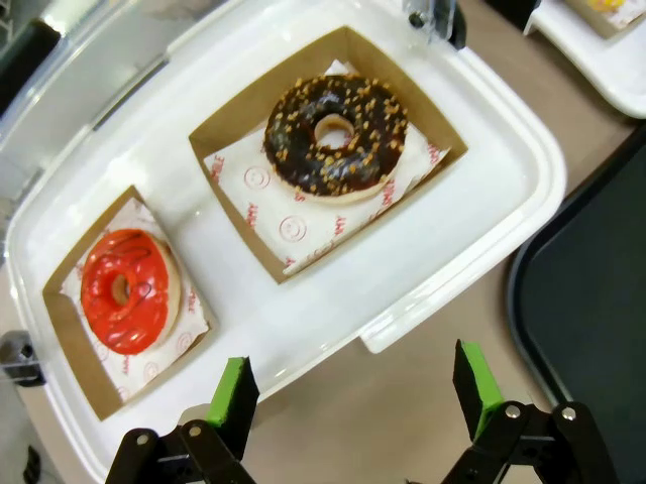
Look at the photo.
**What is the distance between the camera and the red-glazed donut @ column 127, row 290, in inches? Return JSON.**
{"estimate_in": 9.9}

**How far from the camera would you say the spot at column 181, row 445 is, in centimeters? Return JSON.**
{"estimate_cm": 9.1}

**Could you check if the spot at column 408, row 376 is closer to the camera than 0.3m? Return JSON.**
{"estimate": true}

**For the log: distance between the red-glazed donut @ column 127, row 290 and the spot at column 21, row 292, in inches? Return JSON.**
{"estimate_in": 6.7}

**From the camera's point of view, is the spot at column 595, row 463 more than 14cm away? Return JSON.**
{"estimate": false}

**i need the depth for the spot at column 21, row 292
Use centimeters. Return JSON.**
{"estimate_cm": 28.8}

